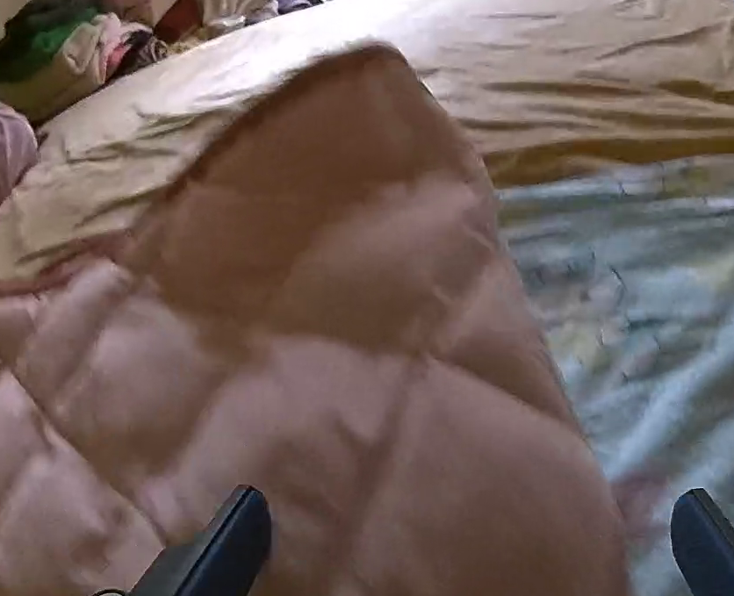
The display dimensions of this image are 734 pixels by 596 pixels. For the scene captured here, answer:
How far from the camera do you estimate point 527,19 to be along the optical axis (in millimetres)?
692

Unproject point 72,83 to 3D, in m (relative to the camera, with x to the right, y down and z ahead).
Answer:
(-1.034, -0.735, 1.546)

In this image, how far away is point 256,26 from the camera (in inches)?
52.61

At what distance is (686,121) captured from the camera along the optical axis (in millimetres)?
365

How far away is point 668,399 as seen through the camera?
0.672 feet

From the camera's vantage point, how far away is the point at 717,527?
77 millimetres

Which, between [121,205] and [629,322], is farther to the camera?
[121,205]

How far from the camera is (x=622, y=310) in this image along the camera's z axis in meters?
0.250

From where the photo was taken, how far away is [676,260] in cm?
26.0

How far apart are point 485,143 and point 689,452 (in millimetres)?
291

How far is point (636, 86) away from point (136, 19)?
6.373ft

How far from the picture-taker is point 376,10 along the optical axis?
102.2 centimetres

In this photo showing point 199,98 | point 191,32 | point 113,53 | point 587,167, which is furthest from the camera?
point 191,32

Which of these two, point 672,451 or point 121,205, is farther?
point 121,205

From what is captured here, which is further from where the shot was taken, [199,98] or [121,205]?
[199,98]

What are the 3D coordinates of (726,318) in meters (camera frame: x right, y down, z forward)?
(0.174, 0.007, 0.222)

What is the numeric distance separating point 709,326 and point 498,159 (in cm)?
20.7

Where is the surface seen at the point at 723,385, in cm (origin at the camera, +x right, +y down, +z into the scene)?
(15.5, 3.7, 19.8)

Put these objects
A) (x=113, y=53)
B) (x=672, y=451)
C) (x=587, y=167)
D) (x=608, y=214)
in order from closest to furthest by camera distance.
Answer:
(x=672, y=451), (x=608, y=214), (x=587, y=167), (x=113, y=53)

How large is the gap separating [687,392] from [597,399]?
4.2 centimetres

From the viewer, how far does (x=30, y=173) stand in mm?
1058

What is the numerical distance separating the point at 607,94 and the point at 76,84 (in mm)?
1745

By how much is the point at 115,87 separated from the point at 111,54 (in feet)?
0.975
